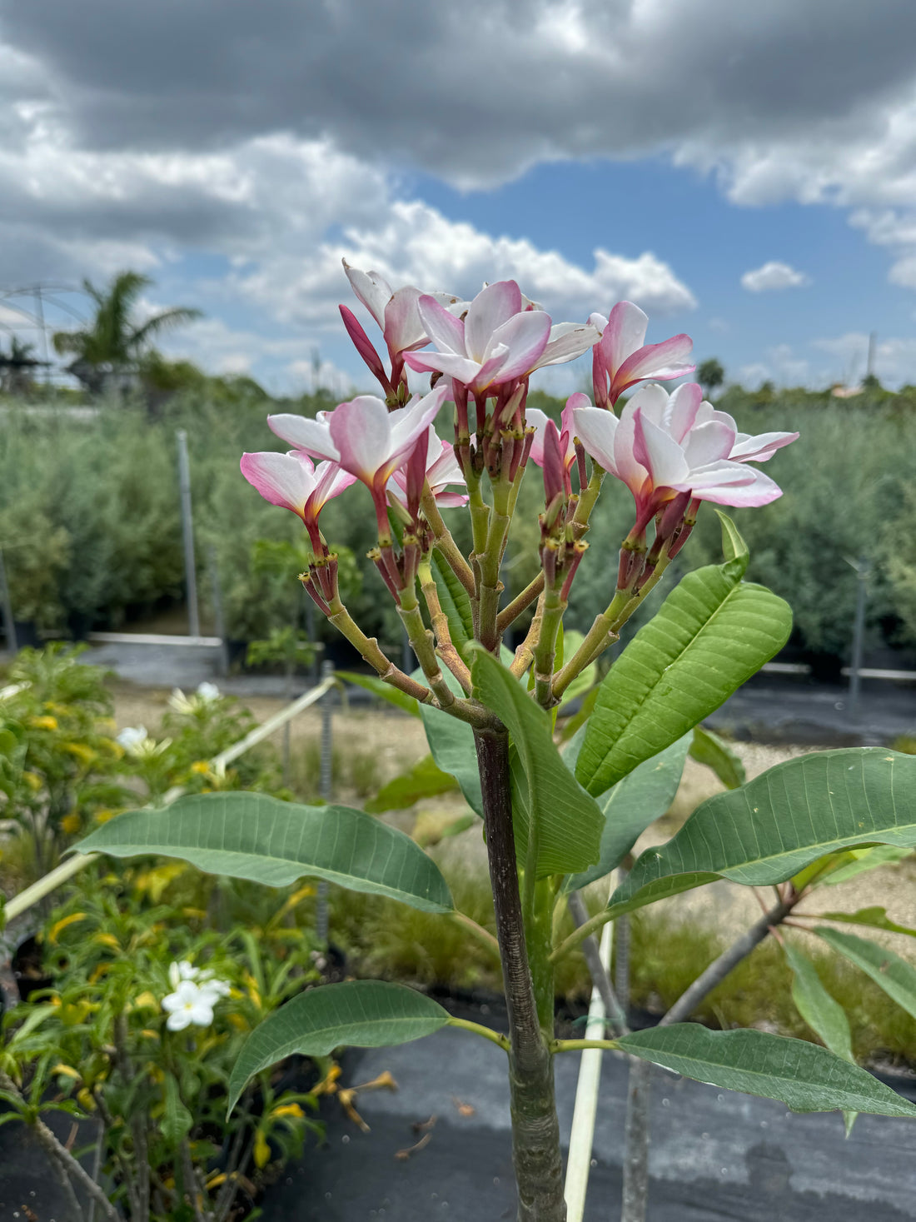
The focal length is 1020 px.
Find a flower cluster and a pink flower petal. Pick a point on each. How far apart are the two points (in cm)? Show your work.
Flower cluster: at (501, 453), depth ~ 43.1 cm
Pink flower petal: at (361, 435), depth ~ 41.4 cm
Gap across the image ~ 5.7 cm
Depth gap = 43.1 - 41.4 = 1.7 cm
Straight-line distance = sqrt(gap across the image**2 + depth gap**2) = sqrt(5.7**2 + 1.7**2) = 5.9 cm
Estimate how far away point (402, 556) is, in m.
0.433
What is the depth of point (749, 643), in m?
0.499
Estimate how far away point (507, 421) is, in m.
0.430
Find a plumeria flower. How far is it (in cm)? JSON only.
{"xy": [678, 450], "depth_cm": 40.9}
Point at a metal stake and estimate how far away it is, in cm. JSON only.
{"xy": [325, 790], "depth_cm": 171.6}
